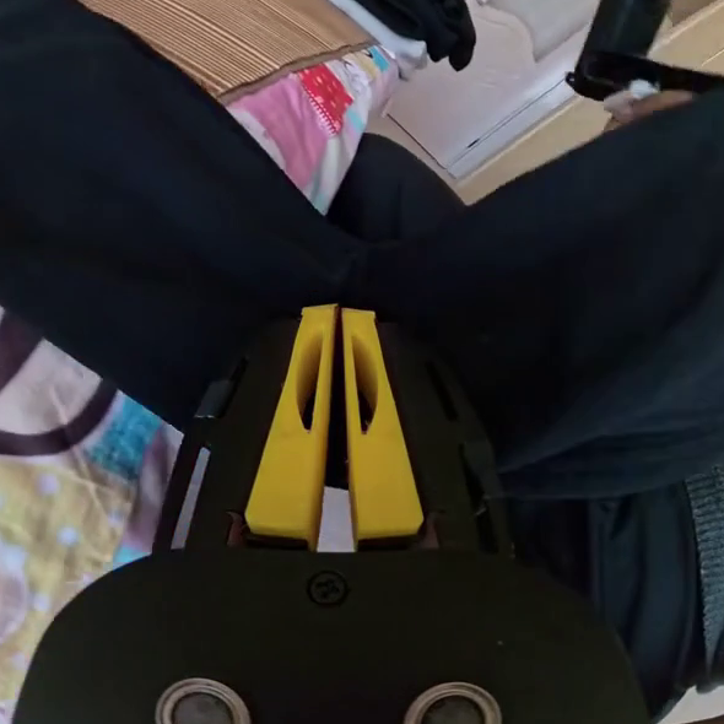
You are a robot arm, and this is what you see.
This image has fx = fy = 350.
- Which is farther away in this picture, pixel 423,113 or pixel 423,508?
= pixel 423,113
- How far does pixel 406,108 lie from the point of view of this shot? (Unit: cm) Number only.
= 213
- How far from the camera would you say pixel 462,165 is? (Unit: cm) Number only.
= 236
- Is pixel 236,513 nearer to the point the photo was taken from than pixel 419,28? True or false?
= true
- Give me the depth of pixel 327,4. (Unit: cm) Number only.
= 57
